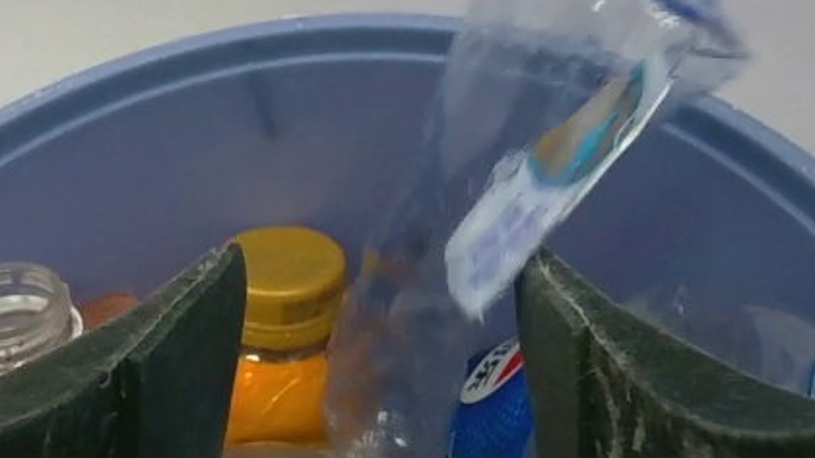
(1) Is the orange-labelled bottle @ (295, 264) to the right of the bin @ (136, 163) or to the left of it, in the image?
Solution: right
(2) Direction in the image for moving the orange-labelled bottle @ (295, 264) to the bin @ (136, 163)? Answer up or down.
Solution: up
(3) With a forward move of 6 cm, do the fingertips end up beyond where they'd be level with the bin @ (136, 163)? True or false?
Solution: true
